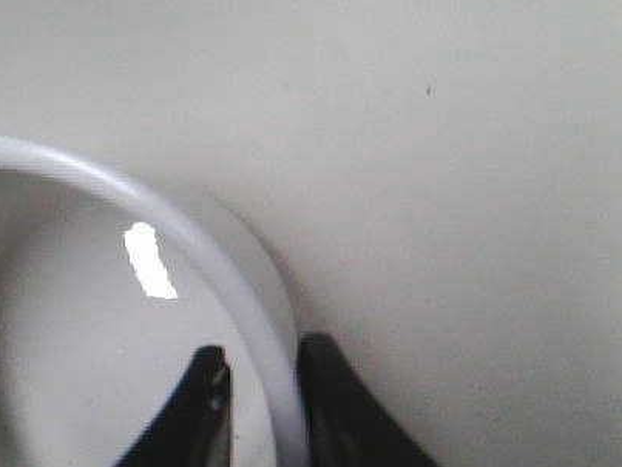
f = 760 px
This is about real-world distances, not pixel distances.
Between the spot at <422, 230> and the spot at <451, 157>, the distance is 0.021 m.
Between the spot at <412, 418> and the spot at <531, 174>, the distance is 0.072 m.
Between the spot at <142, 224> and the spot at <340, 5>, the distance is 0.080 m.
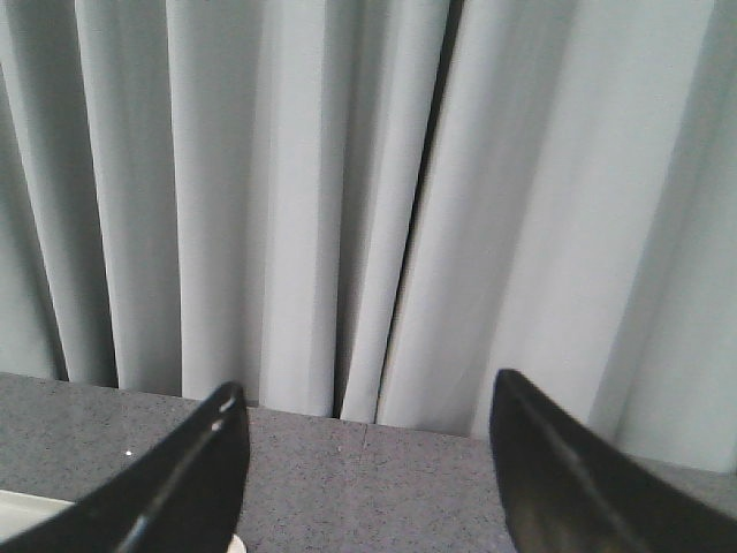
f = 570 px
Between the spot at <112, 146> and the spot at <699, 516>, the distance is 0.622 m.
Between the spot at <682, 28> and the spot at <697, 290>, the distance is 0.268 m.
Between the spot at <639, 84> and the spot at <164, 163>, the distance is 0.475 m.
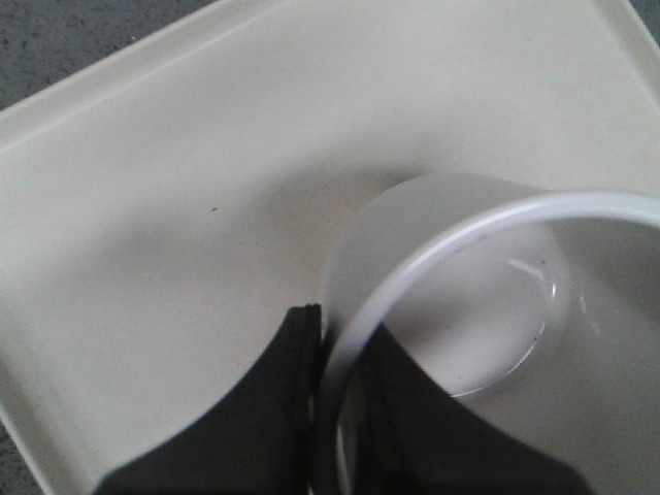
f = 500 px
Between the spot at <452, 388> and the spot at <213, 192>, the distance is 0.120 m.
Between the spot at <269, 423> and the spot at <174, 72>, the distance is 0.172 m.
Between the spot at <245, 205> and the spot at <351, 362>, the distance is 0.121 m.
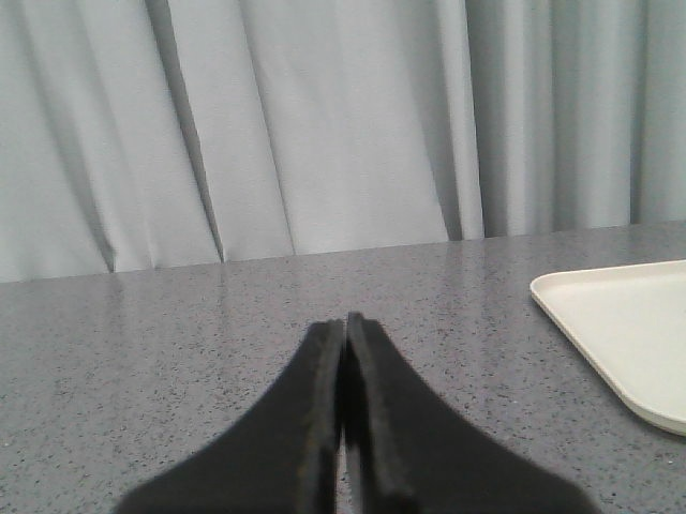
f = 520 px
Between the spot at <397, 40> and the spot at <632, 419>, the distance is 0.447 m.
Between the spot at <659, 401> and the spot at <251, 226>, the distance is 0.460 m.
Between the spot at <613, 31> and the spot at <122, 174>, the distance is 0.579 m.
